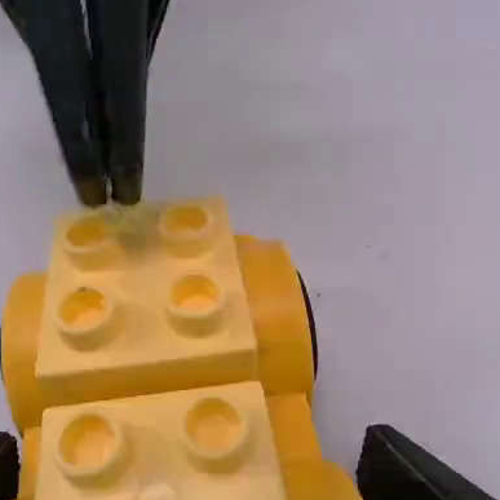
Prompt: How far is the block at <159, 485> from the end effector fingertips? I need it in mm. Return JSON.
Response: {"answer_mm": 33}

